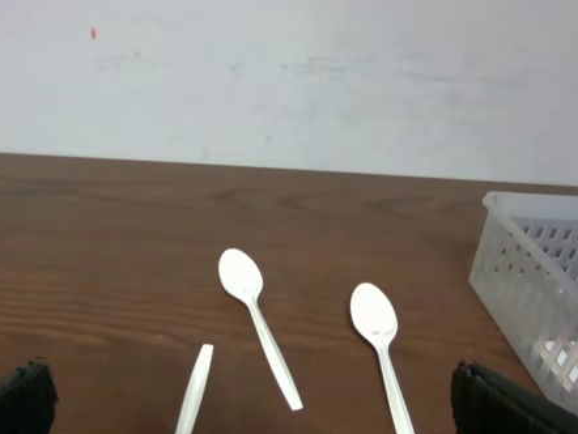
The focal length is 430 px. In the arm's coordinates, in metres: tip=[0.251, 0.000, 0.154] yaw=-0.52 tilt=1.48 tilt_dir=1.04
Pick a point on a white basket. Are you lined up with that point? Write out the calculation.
White basket: at (566, 281)
Going straight down, the gripper lands: below the picture
Offset right in the picture ≈ 0.212 m
Offset up in the picture ≈ 0.153 m
Picture right, in the arm's axes = (cos(yaw), sin(yaw)) = (cos(-0.52), sin(-0.52)) = (0.868, -0.497)
Picture up, in the arm's axes = (-sin(yaw), cos(yaw)) = (0.497, 0.868)
Move = offset right · picture right + offset up · picture up = 0.212 · (0.868, -0.497) + 0.153 · (0.497, 0.868) = (0.260, 0.027) m
Goal = tip + move = (0.251, 0.000) + (0.260, 0.027) = (0.511, 0.027) m
Distance to move = √(0.260² + 0.027²) = 0.261 m
Lined up (within 0.02 m)? 0.261 ≥ 0.02, so no
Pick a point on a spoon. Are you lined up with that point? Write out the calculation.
Spoon: at (372, 311)
Going straight down, the gripper lands: below the picture
Offset right in the picture ≈ 0.115 m
Offset up in the picture ≈ 0.206 m
Picture right, in the arm's axes = (cos(yaw), sin(yaw)) = (cos(-0.52), sin(-0.52)) = (0.868, -0.497)
Picture up, in the arm's axes = (-sin(yaw), cos(yaw)) = (0.497, 0.868)
Move = offset right · picture right + offset up · picture up = 0.115 · (0.868, -0.497) + 0.206 · (0.497, 0.868) = (0.202, 0.122) m
Goal = tip + move = (0.251, 0.000) + (0.202, 0.122) = (0.453, 0.122) m
Distance to move = √(0.202² + 0.122²) = 0.236 m
Lined up (within 0.02 m)? 0.236 ≥ 0.02, so no
